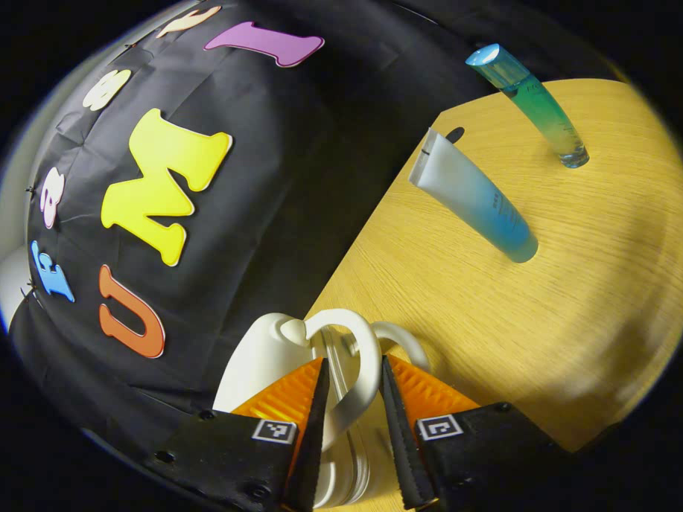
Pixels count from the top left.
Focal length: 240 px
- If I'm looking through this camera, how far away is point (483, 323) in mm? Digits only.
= 149
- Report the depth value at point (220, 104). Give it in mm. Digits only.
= 302
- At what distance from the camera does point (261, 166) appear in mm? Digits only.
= 357
